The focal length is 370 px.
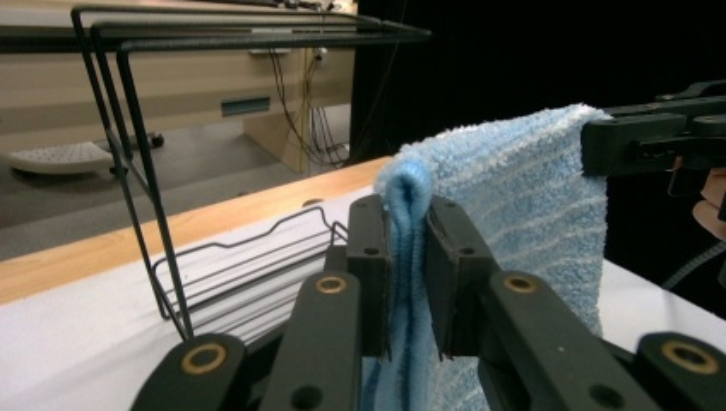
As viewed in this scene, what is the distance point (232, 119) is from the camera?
1514 mm

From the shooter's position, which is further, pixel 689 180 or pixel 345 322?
pixel 689 180

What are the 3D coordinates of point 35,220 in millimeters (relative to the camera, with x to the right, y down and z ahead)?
(-1183, 51, 1327)

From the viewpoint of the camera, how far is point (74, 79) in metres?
1.12

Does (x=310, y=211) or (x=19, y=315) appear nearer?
(x=19, y=315)

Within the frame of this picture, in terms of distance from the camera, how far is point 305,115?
170.3cm

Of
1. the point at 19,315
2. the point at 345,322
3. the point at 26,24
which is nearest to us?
the point at 345,322

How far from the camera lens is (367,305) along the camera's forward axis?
7.9 cm

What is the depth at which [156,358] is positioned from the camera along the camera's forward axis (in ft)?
1.04

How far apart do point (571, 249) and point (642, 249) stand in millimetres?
1104

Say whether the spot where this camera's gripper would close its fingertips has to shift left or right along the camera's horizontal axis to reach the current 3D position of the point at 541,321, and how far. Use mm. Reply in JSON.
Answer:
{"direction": "right", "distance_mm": 19}

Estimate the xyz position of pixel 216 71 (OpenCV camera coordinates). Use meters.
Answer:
(-0.547, -0.501, 1.377)

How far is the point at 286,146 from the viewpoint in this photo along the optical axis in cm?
186.4

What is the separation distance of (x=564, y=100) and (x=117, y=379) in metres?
1.25

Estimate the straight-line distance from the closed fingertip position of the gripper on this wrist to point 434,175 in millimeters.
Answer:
21

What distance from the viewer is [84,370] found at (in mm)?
300

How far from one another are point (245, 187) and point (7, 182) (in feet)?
3.04

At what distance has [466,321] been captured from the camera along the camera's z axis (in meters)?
0.08

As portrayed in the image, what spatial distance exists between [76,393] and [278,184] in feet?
4.91

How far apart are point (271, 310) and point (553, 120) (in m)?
0.32

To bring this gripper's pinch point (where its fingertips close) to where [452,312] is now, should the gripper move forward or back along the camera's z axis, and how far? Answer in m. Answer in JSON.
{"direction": "back", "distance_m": 0.037}

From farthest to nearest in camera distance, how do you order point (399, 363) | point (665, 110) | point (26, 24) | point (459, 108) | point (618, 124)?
point (459, 108)
point (26, 24)
point (665, 110)
point (618, 124)
point (399, 363)

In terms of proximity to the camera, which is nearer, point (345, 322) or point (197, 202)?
point (345, 322)

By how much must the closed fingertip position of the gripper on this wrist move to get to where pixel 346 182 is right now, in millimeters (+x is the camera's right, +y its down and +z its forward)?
(-39, -48, 537)

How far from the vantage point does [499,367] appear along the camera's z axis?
70mm

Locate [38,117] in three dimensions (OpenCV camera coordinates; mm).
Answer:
(-977, -266, 1108)
